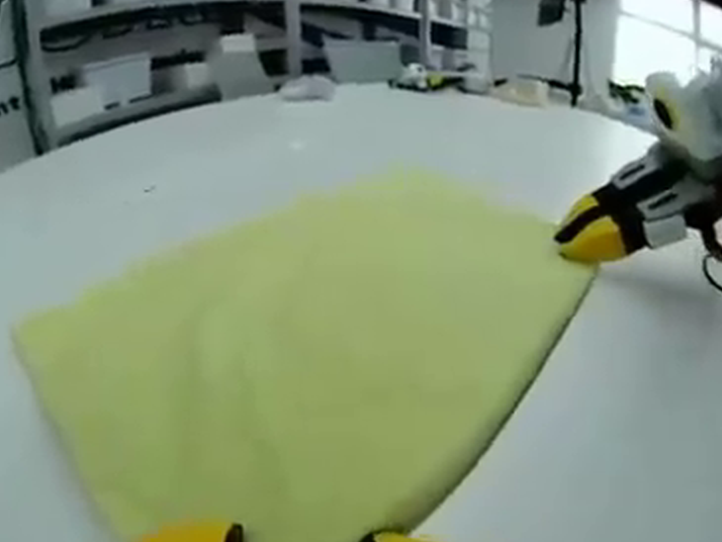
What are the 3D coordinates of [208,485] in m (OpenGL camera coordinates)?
(-0.050, -0.070, -0.119)

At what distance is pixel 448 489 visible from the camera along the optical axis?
129 millimetres

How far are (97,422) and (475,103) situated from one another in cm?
116.9

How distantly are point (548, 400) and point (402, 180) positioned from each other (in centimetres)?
27.9

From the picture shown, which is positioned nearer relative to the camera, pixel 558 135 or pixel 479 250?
pixel 479 250

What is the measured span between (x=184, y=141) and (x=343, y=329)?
53.6 centimetres

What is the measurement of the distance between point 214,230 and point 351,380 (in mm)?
185

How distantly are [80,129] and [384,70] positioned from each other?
138.6cm

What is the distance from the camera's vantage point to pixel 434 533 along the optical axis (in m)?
0.115

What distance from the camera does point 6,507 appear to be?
9.8 cm

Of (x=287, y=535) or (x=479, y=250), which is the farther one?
(x=479, y=250)

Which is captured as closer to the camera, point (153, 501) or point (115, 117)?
point (153, 501)

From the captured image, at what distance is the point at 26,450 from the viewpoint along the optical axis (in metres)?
0.123

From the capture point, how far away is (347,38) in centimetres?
338.0

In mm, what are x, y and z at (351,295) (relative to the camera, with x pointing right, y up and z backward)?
(-5, -13, -224)

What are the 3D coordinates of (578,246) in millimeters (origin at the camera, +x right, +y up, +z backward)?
(157, 24, -276)

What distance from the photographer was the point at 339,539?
0.348 ft

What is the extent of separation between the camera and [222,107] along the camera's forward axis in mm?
934

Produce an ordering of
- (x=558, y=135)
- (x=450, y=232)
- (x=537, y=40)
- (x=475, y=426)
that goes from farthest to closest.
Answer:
(x=537, y=40)
(x=558, y=135)
(x=450, y=232)
(x=475, y=426)

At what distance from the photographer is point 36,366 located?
165 mm

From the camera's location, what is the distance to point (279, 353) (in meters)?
0.180

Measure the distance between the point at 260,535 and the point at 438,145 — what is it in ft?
1.764

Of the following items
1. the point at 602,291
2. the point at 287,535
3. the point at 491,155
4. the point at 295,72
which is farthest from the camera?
the point at 295,72
